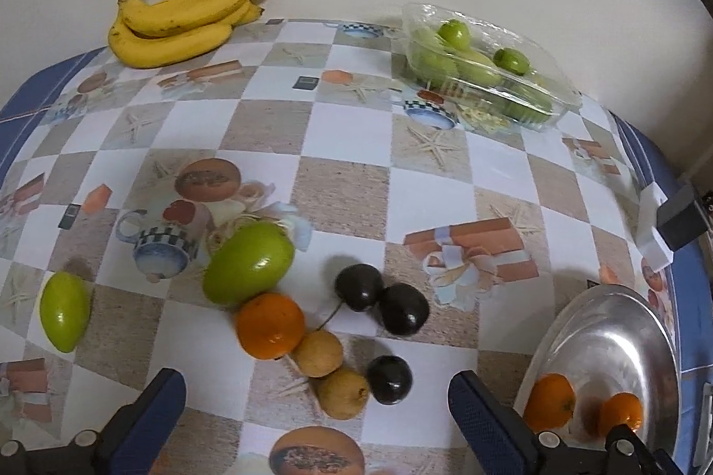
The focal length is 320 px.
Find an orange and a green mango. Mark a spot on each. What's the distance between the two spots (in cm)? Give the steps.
Orange: pixel (270, 325), depth ≈ 15.2 cm
Green mango: pixel (258, 255), depth ≈ 16.2 cm
Offset across the image ≈ 3.5 cm
Depth offset = 16.2 − 15.2 = 1.0 cm
Distance = √(offset across the image² + depth offset²) = √(3.5² + 1.0²) = 3.6 cm
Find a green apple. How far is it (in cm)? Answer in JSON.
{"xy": [453, 31], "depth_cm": 24.2}
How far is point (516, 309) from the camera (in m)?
0.181
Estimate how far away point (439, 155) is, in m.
0.222
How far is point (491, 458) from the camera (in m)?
0.072
